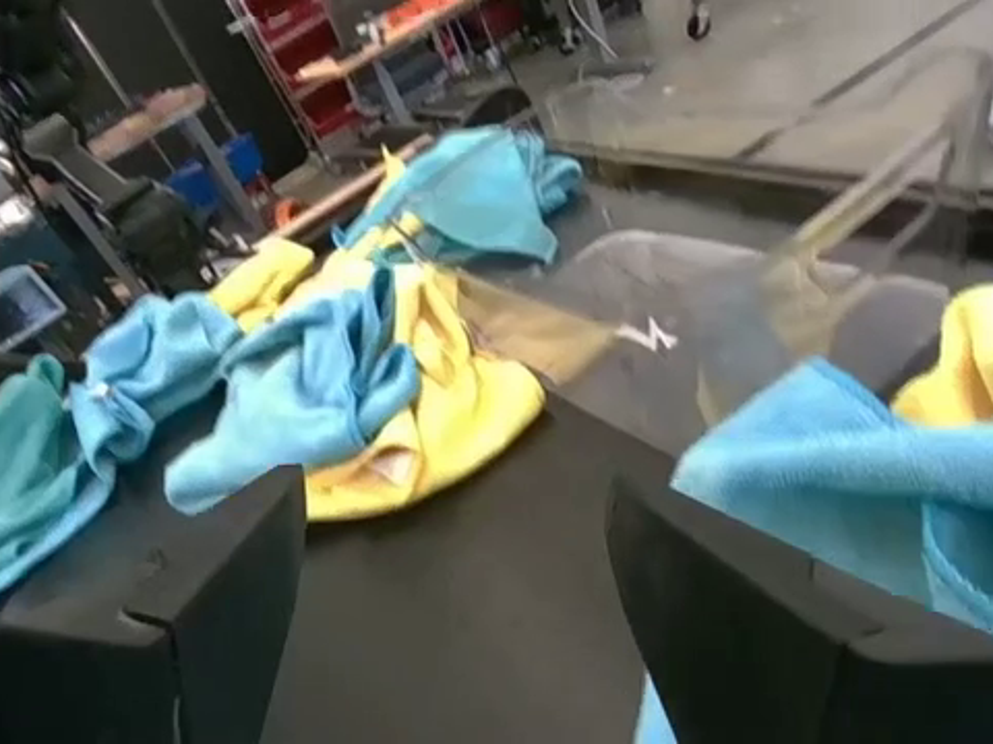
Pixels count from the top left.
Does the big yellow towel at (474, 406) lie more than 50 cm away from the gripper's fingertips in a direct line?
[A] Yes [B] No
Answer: [B] No
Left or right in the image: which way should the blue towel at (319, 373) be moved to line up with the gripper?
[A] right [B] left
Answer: [A] right
